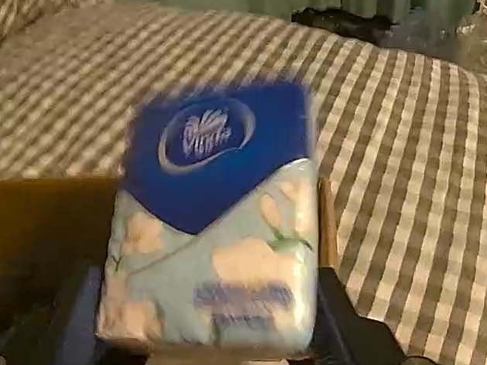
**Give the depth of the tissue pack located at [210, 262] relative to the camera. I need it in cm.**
10.4

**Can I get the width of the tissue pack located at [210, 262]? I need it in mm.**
49

